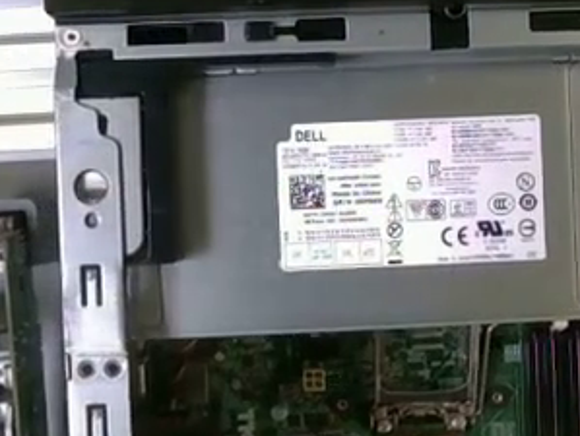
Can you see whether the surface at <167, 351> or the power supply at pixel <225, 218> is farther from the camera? surface at <167, 351>
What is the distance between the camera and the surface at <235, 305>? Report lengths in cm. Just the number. 22.3
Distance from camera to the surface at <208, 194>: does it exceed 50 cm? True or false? False.
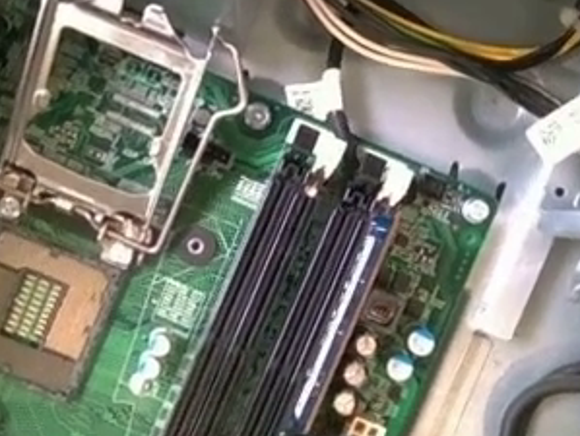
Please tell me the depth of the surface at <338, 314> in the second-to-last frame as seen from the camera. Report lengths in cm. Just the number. 22.4
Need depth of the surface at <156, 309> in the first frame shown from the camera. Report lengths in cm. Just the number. 22.1
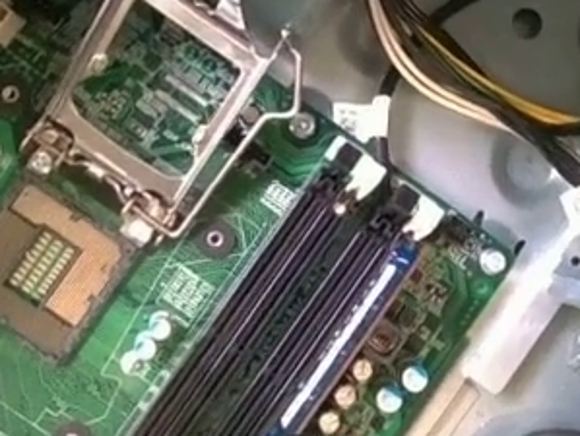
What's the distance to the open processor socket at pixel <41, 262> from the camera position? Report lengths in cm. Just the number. 22.7
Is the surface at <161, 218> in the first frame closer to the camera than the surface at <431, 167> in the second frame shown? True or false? True.
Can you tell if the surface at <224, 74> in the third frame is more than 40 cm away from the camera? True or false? False.
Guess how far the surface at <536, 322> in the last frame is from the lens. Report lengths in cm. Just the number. 24.7
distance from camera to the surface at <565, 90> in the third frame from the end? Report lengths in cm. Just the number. 22.7
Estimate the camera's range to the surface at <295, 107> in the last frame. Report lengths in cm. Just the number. 21.3
